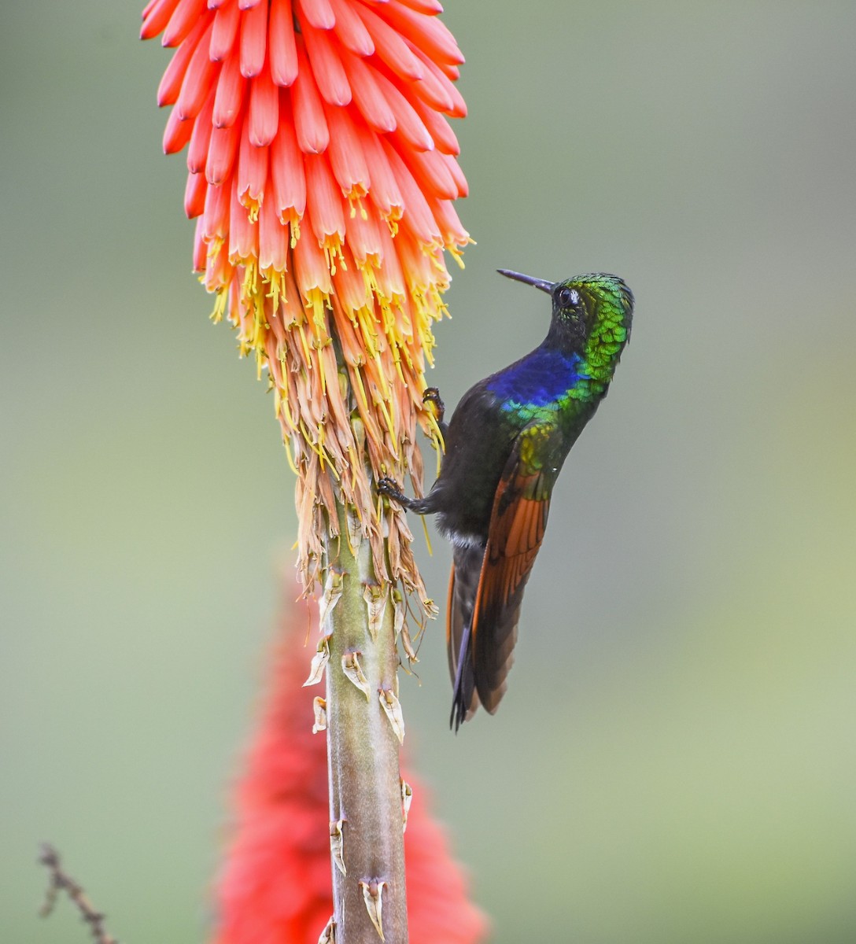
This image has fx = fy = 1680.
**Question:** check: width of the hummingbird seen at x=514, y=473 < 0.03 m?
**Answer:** nope

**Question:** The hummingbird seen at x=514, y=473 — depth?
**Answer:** Looking through the camera, the hummingbird seen at x=514, y=473 is about 39.5 cm away.

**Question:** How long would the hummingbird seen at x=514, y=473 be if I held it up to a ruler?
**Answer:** Along its longest axis, the hummingbird seen at x=514, y=473 measures 11.2 cm.

